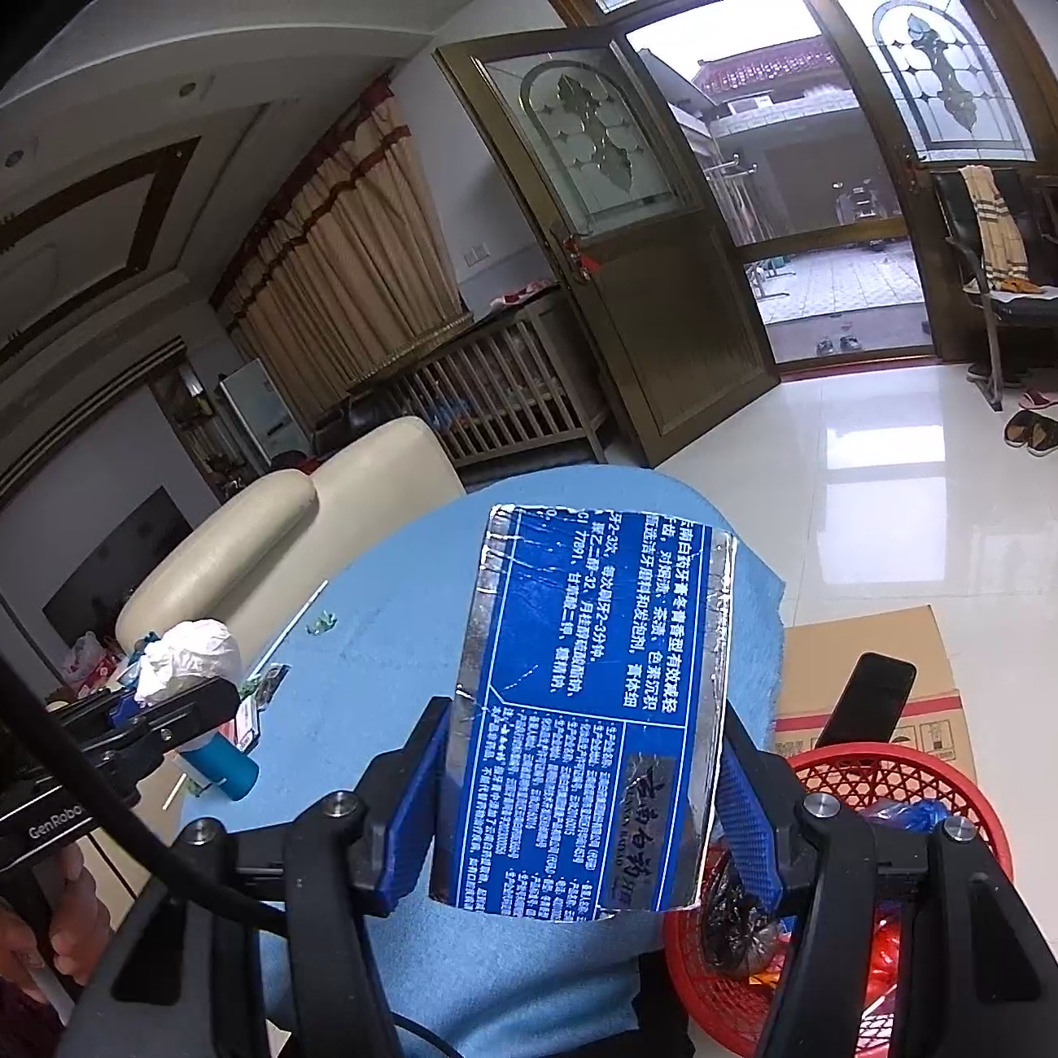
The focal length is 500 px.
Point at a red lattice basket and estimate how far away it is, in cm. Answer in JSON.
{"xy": [861, 773], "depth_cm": 31.9}
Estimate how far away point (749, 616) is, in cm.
41.8
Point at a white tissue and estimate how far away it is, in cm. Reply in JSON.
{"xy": [192, 652], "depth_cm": 16.4}
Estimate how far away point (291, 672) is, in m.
0.699
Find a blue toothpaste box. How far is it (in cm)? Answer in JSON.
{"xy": [576, 795], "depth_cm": 8.7}
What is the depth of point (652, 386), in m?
2.040
